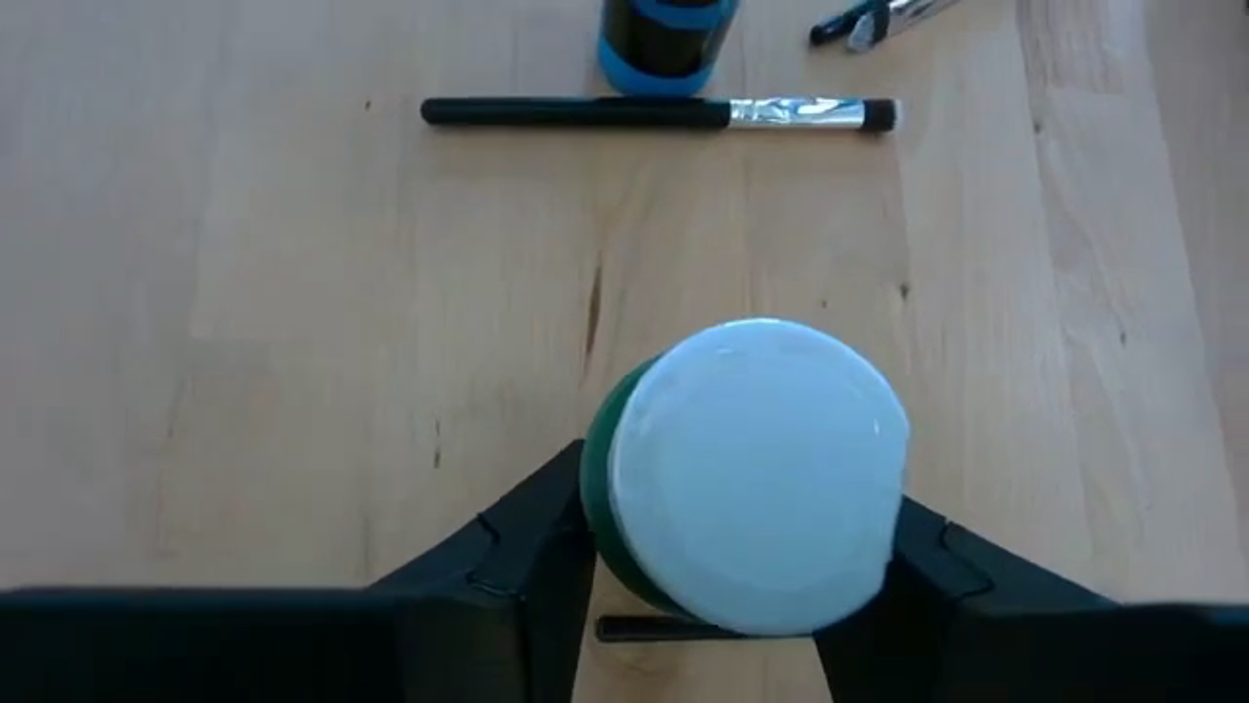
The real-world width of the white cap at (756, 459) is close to 2.6 cm.
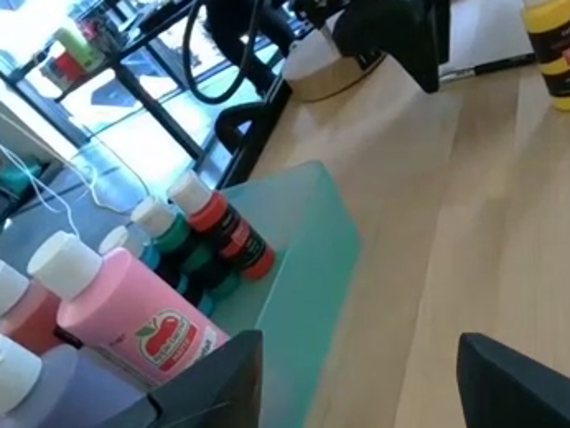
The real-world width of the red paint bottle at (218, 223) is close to 3.4 cm.
